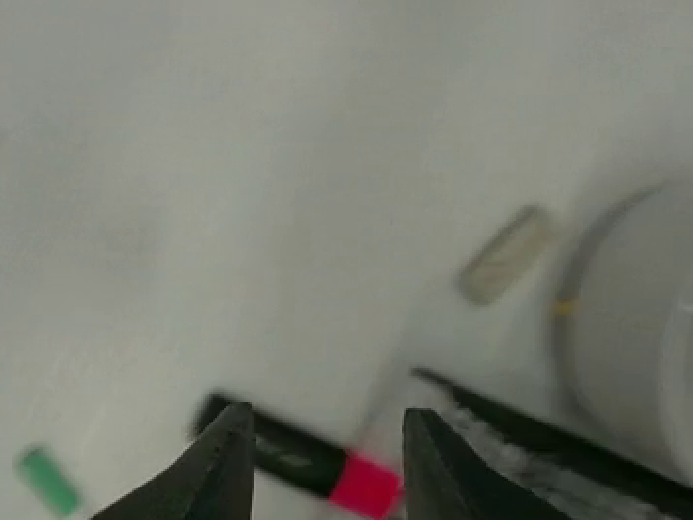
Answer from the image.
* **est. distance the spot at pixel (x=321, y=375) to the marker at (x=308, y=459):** 3.9 centimeters
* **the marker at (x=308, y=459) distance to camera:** 34.6 centimeters
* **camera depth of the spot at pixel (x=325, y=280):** 34.5 centimeters
